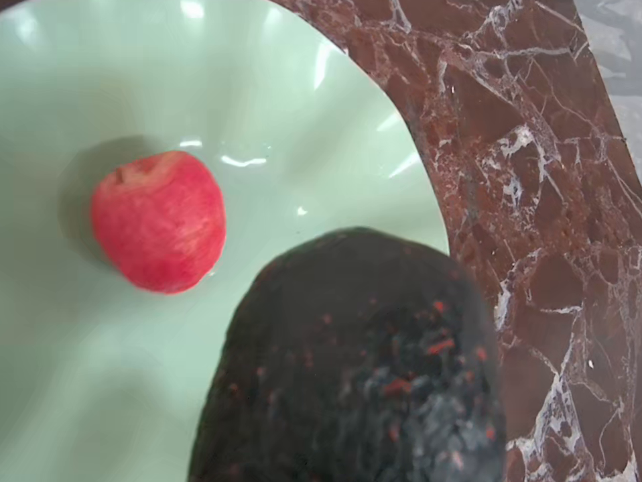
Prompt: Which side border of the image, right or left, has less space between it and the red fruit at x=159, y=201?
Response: left

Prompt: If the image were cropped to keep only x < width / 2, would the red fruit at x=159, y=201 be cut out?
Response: no

